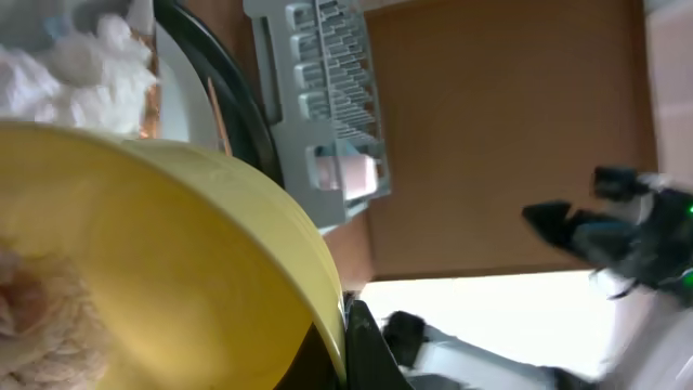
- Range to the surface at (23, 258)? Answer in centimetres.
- Roughly 10.6 cm.
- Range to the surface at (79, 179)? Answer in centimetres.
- Roughly 10.1 cm.
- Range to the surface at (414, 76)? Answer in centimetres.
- Roughly 103.5 cm.
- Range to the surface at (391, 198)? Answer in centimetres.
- Roughly 107.9 cm.
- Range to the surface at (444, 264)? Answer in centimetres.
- Roughly 104.8 cm.
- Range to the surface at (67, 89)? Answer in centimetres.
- Roughly 18.0 cm.
